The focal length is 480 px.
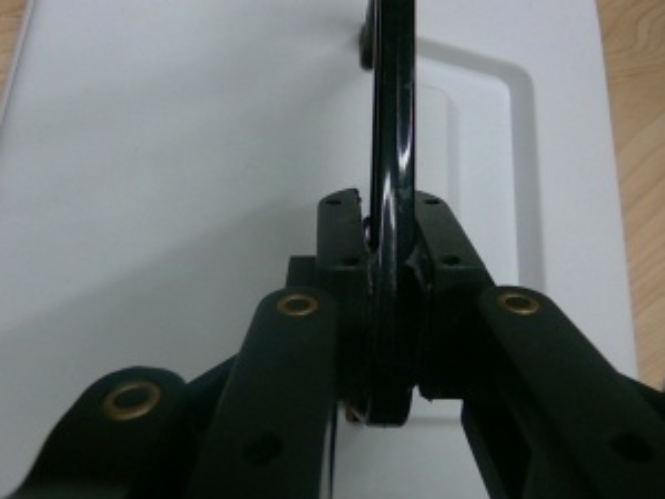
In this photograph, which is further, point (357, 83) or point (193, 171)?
point (357, 83)

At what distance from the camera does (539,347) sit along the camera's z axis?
0.066 m

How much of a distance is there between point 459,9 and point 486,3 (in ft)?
0.038

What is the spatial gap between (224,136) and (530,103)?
100 mm

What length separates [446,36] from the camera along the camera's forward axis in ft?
0.502

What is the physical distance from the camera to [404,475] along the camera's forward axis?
12.9 centimetres

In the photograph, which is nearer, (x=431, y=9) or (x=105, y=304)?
(x=105, y=304)

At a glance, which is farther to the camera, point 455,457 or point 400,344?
point 455,457

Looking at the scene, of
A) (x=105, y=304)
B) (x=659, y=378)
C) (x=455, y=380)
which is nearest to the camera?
(x=455, y=380)

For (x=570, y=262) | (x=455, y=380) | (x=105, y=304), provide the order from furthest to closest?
(x=570, y=262) → (x=105, y=304) → (x=455, y=380)

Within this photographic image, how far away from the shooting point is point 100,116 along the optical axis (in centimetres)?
13.0

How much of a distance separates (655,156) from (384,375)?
18.7 centimetres

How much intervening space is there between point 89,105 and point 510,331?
0.396 feet

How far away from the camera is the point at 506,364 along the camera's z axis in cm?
6.5

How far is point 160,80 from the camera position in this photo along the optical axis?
0.137 m

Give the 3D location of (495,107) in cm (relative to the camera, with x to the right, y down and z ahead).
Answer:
(5.4, -4.7, 15.8)

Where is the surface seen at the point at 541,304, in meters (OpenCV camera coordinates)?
(0.033, 0.009, 0.076)

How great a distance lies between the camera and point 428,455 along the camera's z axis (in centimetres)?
12.9

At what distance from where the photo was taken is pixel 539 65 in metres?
0.161

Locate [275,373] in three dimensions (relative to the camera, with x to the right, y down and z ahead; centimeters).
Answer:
(-0.7, 1.6, 6.3)

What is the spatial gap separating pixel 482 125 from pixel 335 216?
0.079 metres

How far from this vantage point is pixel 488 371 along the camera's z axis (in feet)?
0.237

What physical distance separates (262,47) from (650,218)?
168 mm
